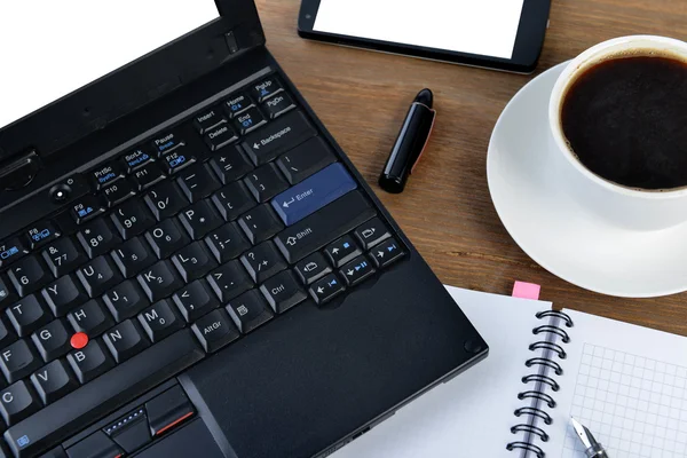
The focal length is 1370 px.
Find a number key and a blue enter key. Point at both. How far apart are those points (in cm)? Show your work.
Number key: pixel (63, 257), depth ≈ 64.2 cm
Blue enter key: pixel (313, 194), depth ≈ 65.7 cm
Difference across the image ≈ 12.0 cm
Depth difference = 65.7 - 64.2 = 1.5 cm
Distance = sqrt(difference across the image^2 + depth difference^2) = sqrt(12.0^2 + 1.5^2) = 12.1 cm
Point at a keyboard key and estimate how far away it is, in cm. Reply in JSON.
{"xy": [324, 226], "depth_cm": 65.1}
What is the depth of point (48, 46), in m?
0.620
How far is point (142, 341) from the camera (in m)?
0.632
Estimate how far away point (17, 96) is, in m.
0.629
